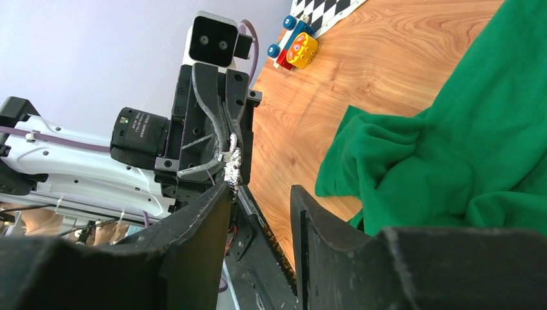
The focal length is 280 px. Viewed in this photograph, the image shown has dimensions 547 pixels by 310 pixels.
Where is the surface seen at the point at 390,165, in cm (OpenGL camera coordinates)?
(9.9, -1.0, -22.7)

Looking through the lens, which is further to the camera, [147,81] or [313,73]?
[147,81]

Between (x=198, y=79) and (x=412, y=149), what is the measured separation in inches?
7.94

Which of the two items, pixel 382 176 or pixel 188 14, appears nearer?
pixel 382 176

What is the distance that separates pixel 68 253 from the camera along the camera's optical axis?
0.121 ft

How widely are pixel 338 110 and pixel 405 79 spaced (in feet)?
0.37

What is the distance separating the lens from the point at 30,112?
0.34m

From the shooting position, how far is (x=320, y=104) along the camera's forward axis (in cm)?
48.2

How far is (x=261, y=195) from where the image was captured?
21.38 inches

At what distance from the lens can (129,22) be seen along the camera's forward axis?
25.47 inches

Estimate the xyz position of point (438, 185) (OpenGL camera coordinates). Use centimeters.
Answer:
(13.5, -2.5, -22.1)

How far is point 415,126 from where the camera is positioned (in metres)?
0.26

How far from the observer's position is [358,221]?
0.965 feet

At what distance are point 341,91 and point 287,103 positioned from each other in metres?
0.16

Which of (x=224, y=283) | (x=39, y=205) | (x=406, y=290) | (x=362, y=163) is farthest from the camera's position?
(x=39, y=205)

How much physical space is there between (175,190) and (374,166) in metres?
0.26

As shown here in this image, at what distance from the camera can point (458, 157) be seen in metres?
0.25
